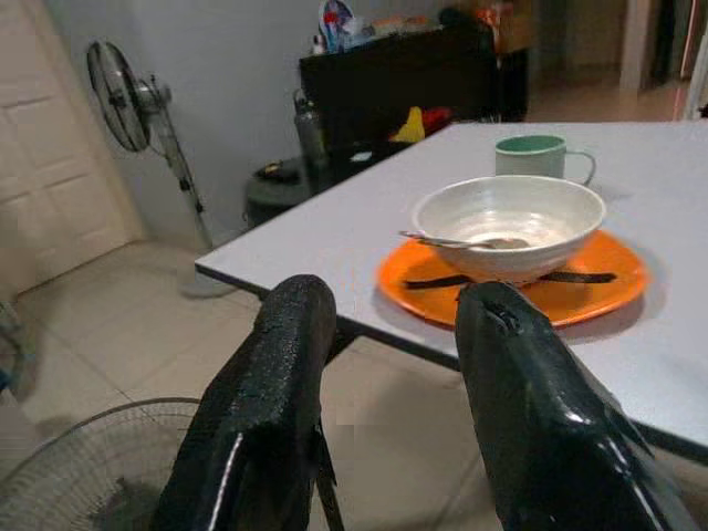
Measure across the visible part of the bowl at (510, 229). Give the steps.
Physical span ≈ 14.7 cm
Edge pixels: (417, 229), (595, 229)
Apparent span = 595 − 417 = 178 px
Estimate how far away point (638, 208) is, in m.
0.518
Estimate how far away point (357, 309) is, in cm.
43.1
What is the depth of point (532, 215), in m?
0.447
